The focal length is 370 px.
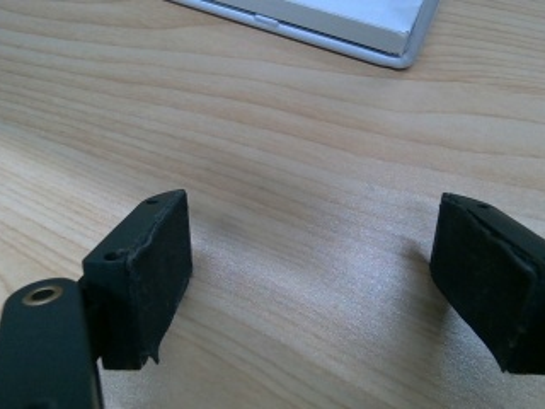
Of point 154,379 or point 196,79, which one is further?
point 196,79

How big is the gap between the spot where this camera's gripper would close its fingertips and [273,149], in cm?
3.0

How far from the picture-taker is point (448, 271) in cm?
8.3

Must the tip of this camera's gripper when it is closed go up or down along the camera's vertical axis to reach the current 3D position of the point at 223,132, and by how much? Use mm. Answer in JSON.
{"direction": "up", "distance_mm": 31}

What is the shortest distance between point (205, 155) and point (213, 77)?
0.118 ft

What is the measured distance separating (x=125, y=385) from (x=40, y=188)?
0.068 meters

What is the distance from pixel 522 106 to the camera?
13.1cm

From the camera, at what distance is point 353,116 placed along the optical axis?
130mm

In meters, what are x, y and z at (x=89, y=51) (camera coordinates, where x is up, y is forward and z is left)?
(0.061, 0.148, 0.072)

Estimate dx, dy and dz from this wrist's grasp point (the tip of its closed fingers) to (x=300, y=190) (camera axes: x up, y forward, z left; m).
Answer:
(0.011, 0.004, 0.003)

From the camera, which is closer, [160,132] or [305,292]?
[305,292]

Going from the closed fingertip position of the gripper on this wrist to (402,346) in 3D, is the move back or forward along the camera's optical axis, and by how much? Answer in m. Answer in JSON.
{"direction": "back", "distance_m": 0.019}

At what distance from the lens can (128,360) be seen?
6.6 centimetres

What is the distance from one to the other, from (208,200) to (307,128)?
42mm

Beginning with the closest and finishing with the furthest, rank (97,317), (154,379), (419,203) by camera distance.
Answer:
(97,317) → (154,379) → (419,203)

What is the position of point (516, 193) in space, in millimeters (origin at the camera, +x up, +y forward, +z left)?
(4, 114, -77)

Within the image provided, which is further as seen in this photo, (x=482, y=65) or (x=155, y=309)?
(x=482, y=65)

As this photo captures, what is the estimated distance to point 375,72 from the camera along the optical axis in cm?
14.0

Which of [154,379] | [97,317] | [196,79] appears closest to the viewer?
[97,317]

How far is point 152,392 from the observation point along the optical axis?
0.089 meters

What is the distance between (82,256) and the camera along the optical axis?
10.6cm

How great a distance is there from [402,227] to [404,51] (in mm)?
68

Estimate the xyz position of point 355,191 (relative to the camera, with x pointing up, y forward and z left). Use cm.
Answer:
(0.4, 11.5, -2.6)

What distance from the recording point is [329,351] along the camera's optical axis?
0.093m

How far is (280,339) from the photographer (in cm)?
9.5

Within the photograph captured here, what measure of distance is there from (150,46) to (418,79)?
10.5 cm

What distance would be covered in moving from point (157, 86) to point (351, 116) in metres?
0.072
